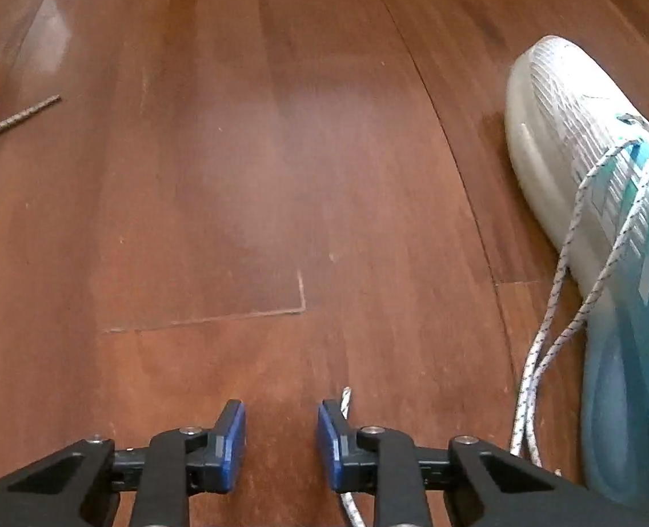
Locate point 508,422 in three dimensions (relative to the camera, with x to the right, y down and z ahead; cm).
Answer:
(9.9, 8.0, 20.0)

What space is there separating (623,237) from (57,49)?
40.2 cm

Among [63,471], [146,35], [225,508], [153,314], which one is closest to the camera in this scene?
[63,471]

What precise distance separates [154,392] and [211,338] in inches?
1.51

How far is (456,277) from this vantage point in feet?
0.74

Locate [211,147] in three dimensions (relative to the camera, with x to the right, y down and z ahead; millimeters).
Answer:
(-65, -70, 241)

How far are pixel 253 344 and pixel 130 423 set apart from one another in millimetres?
72

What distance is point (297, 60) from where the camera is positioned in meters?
0.28

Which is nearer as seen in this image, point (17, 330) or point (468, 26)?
point (17, 330)

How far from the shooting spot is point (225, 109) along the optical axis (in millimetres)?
253

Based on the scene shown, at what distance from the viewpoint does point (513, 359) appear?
213 mm

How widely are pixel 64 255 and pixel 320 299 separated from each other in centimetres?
14.3

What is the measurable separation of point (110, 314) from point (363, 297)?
129mm

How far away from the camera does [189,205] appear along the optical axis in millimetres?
224

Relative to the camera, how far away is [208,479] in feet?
0.30

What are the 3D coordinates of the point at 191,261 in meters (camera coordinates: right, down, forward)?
(-0.068, -0.002, 0.212)

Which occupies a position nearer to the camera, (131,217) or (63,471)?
(63,471)

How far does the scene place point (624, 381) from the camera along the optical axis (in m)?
0.17

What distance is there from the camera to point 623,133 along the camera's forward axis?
17.7 cm

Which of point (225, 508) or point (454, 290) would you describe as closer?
point (225, 508)

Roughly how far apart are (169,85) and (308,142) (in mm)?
105

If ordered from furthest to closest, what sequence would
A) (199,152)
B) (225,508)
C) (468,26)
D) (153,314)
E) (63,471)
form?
(468,26)
(199,152)
(153,314)
(225,508)
(63,471)

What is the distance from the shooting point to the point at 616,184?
17.2 centimetres
